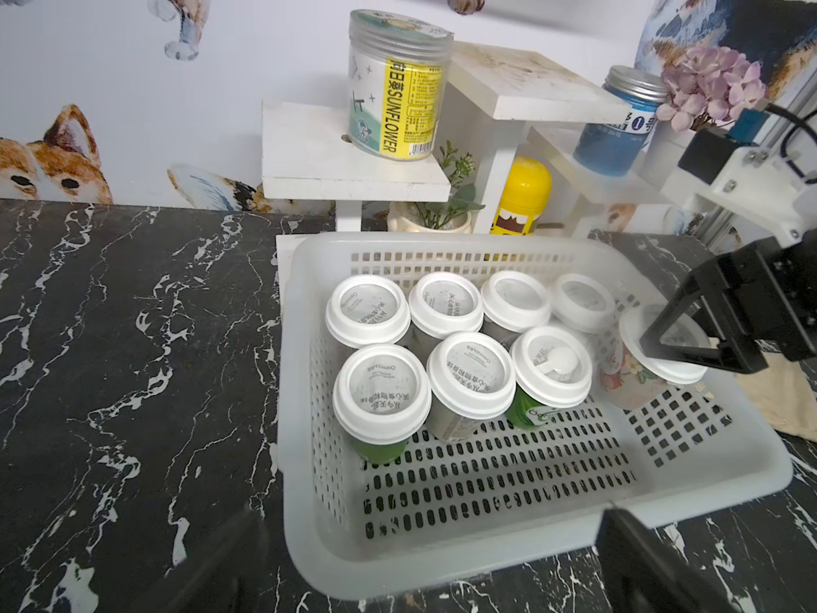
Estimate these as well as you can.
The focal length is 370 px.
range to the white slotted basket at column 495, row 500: 301 millimeters
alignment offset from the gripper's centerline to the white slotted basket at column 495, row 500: 50 millimeters to the right; 172 millimeters down
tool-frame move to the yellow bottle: 109 millimeters to the right; 26 millimeters up; 385 millimeters forward
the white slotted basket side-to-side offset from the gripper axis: 50 millimeters to the right
